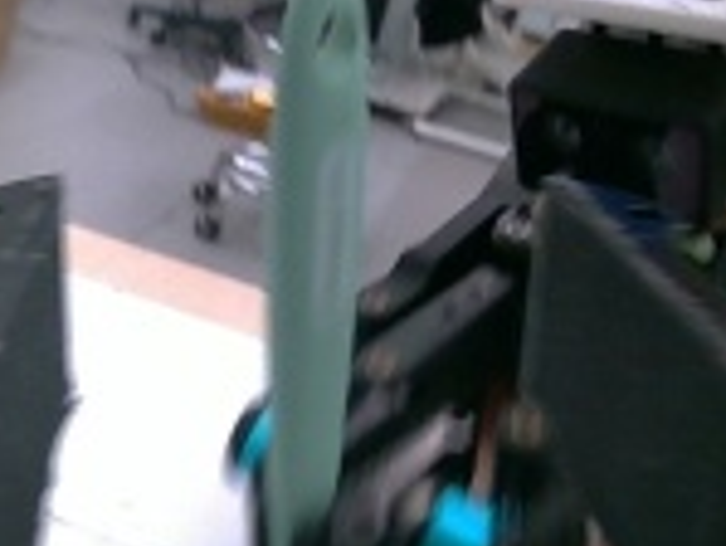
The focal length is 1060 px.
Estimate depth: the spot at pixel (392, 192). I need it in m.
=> Maybe 2.96 meters.
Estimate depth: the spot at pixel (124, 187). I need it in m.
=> Maybe 2.39 meters.
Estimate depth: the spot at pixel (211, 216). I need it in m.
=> Maybe 2.37 meters.
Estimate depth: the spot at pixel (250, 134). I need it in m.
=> Maybe 2.96 meters.
